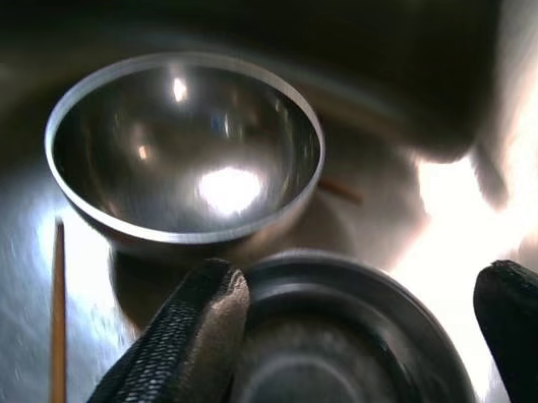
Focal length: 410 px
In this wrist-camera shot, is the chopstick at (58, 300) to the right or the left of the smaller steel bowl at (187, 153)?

Left

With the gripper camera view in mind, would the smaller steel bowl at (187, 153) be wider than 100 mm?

Yes

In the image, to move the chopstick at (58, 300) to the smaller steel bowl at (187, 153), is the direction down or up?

Up

